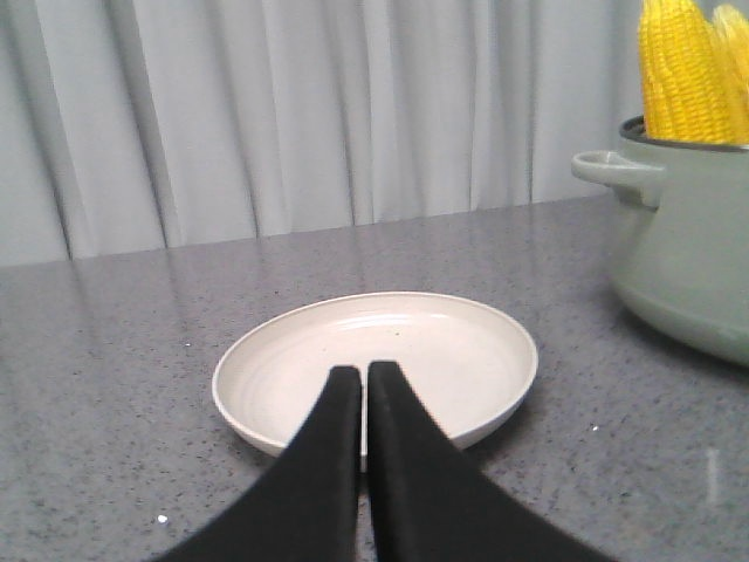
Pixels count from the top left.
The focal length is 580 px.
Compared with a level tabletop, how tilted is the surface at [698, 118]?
76°

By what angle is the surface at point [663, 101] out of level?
84°

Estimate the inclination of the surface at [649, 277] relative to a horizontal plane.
88°

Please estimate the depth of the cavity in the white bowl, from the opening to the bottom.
2 cm

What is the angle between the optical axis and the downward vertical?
70°

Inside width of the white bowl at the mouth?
18 cm

